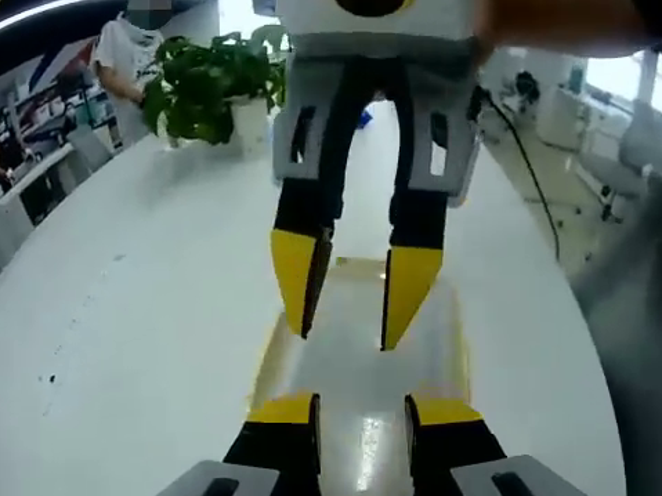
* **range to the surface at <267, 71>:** 523 millimeters.
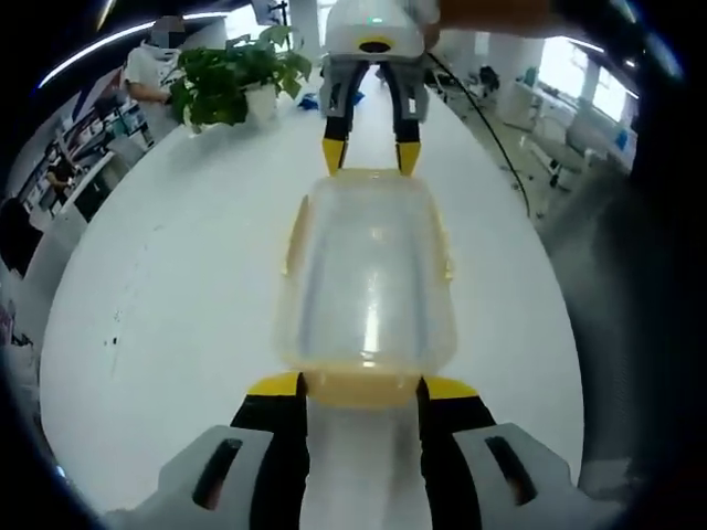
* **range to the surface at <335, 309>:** 208 millimeters.
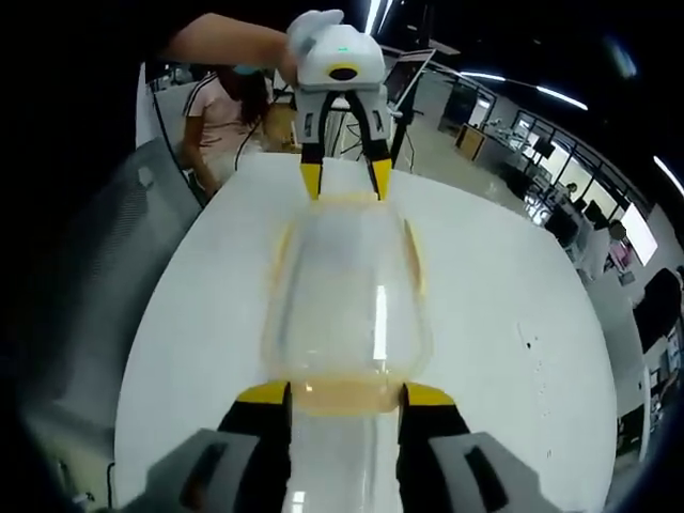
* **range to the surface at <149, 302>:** 218 millimeters.
